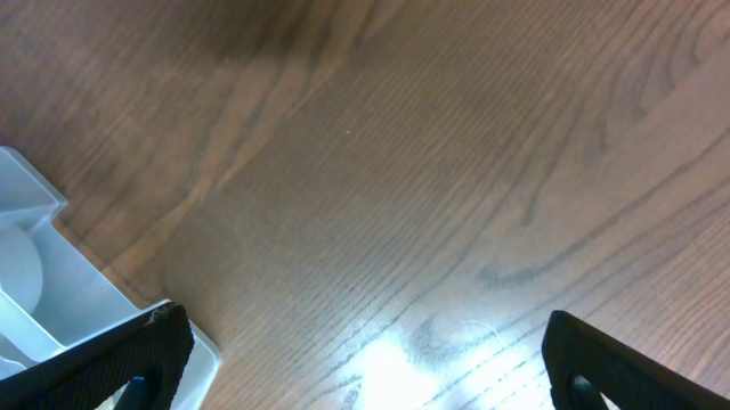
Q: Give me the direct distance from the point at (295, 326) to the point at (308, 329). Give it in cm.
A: 1.0 cm
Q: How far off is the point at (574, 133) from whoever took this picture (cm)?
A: 26.6 cm
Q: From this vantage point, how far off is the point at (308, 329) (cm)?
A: 28.3 cm
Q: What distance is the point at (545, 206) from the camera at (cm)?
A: 27.1 cm
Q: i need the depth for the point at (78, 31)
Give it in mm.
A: 263 mm
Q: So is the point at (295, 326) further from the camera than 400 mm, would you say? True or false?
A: False
